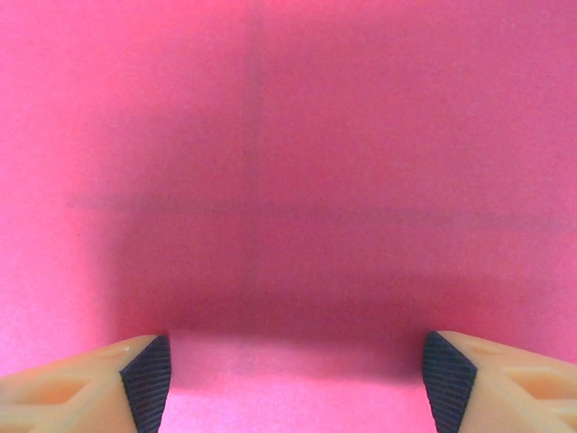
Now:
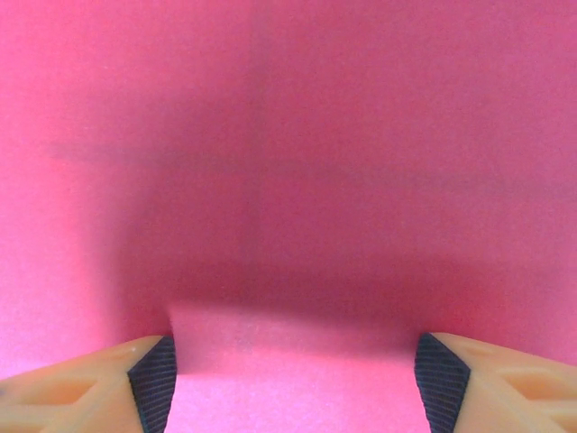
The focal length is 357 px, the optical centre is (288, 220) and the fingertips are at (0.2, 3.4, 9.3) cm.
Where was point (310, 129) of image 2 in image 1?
[299, 174]
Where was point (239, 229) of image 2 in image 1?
[237, 265]
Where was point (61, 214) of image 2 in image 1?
[71, 257]
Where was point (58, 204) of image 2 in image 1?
[68, 249]
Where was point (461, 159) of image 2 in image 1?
[437, 195]
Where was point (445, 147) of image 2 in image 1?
[424, 186]
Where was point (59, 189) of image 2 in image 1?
[70, 235]
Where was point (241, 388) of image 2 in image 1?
[241, 407]
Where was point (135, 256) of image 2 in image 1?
[137, 289]
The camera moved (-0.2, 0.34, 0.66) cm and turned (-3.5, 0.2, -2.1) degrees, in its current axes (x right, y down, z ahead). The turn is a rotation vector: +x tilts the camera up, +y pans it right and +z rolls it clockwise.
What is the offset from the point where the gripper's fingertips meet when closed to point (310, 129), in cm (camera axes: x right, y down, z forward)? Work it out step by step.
Same point in image 1: (299, 174)
Lens distortion: small
Without the rotation = (299, 174) rotated by (3.5, -0.2, 2.1) degrees = (300, 152)
Parallax in y = 152 - 129 = 23 px
Pixels from centre = 152 - 220 = -68 px
Depth = (focal length · move down - pixels from centre · move ahead) / parallax = (357 · 0.34 - (-68) · 0.66) / 23 = (121.38 - (-44.88)) / 23 = 166.26 / 23 = 7.2 cm
Right of the camera = (x - centre x) · depth / focal length = (310 - 288) · 7.2 / 357 = 0.4 cm
Down from the camera = (y - centre y) · depth / focal length = (129 - 220) · 7.2 / 357 = -1.8 cm
From the fingertips = (right, down, depth) - fingertips = (0.4, -1.8, 7.2) - (0.2, 3.4, 9.3) = (0.2, -5.2, -2.1) cm
If I closed now, would that point be between the fingertips? no
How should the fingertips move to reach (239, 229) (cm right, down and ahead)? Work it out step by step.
Same point in image 1: (237, 265)
Lens distortion: small
Without the rotation = (237, 265) rotated by (3.5, -0.2, 2.1) degrees = (235, 241)
Parallax in y = 241 - 229 = 12 px
Pixels from centre = 241 - 220 = 21 px
Depth = (focal length · move down - pixels from centre · move ahead) / parallax = (357 · 0.34 - 21 · 0.66) / 12 = (121.38 - 13.86) / 12 = 107.52 / 12 = 9.0 cm
Right of the camera = (x - centre x) · depth / focal length = (239 - 288) · 9.0 / 357 = -1.2 cm
Down from the camera = (y - centre y) · depth / focal length = (229 - 220) · 9.0 / 357 = 0.2 cm
From the fingertips = (right, down, depth) - fingertips = (-1.2, 0.2, 9.0) - (0.2, 3.4, 9.3) = (-1.4, -3.2, -0.3) cm
If I closed now, would that point be between the fingertips? no
